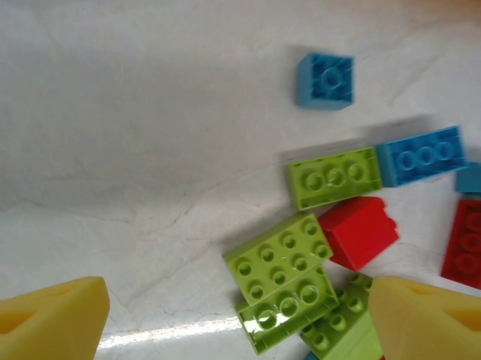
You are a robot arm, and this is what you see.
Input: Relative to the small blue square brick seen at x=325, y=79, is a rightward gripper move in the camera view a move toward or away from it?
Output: toward
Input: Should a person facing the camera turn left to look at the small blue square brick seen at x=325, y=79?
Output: yes
